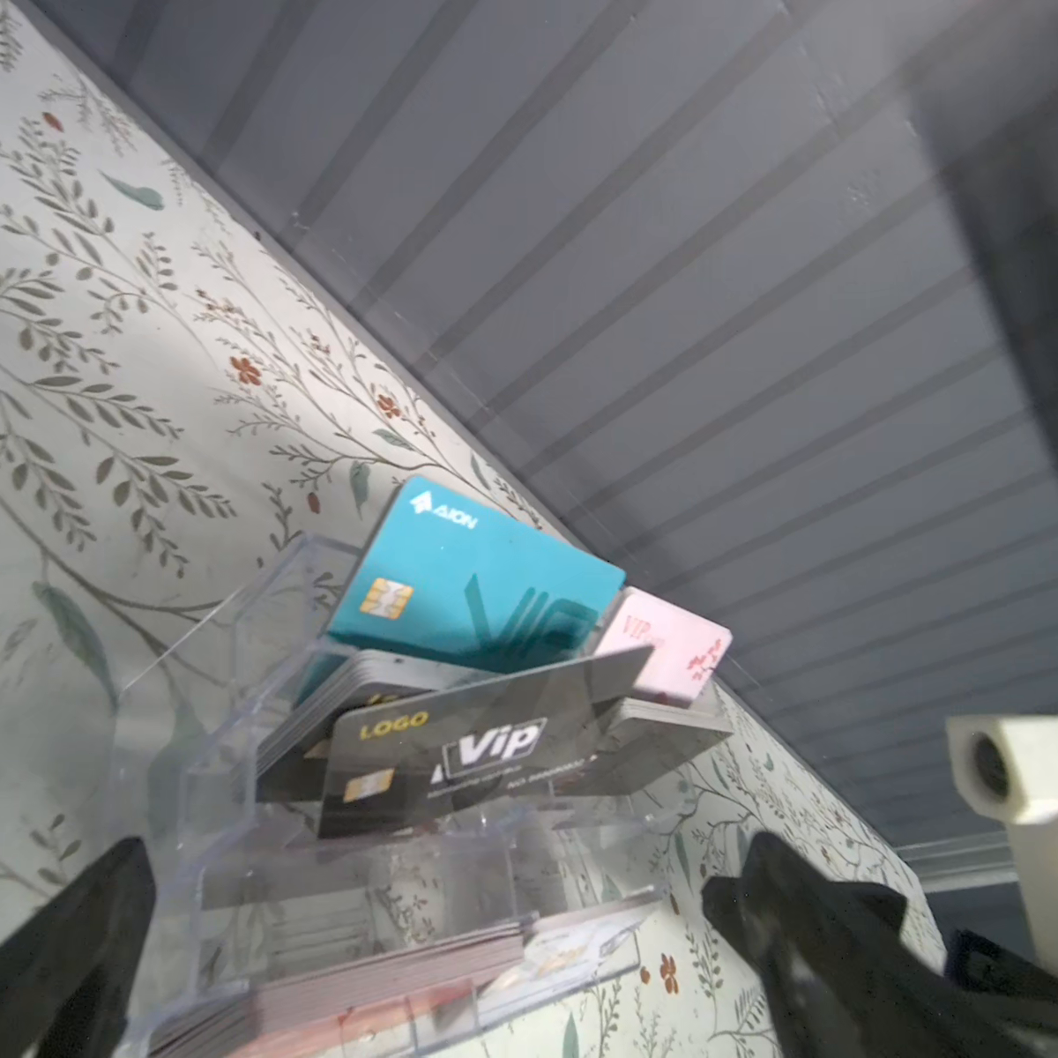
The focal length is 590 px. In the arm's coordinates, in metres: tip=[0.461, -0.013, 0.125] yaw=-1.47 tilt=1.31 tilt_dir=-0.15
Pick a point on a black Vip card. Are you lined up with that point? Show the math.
Black Vip card: at (428, 755)
Going straight down, the gripper lands at: (143, 970)
Offset right in the image ≈ 0.020 m
Offset up in the image ≈ 0.032 m
Image right, in the arm's axes = (cos(yaw), sin(yaw)) = (cos(-1.47), sin(-1.47)) = (0.101, -0.995)
Image up, in the arm's axes = (-sin(yaw), cos(yaw)) = (0.995, 0.101)
Move = offset right × image right + offset up × image up = 0.020 × (0.101, -0.995) + 0.032 × (0.995, 0.101) = (0.034, -0.017) m
Goal = tip + move = (0.461, -0.013) + (0.034, -0.017) = (0.495, -0.030) m
Distance to move = √(0.034² + (-0.017)²) = 0.038 m
Lined up (within 0.02 m)? 0.038 ≥ 0.02, so no
